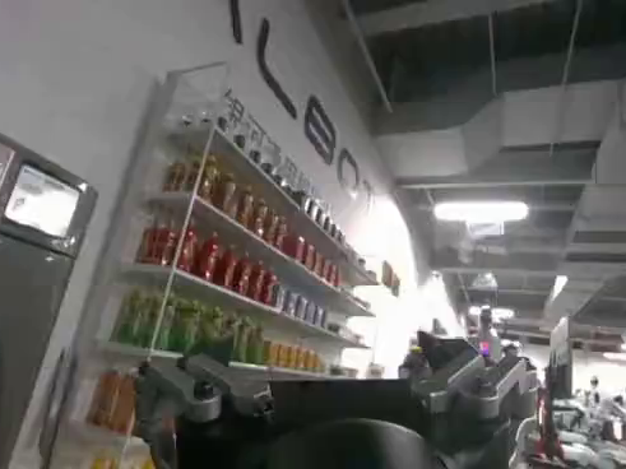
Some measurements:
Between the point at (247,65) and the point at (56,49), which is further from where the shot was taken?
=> point at (247,65)
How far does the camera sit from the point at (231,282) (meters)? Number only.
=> 2.05
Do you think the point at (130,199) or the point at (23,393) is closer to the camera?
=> point at (23,393)
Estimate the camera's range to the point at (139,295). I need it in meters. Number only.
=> 1.77
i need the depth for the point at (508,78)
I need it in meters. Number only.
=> 4.04
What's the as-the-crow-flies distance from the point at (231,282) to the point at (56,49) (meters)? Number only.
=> 1.17
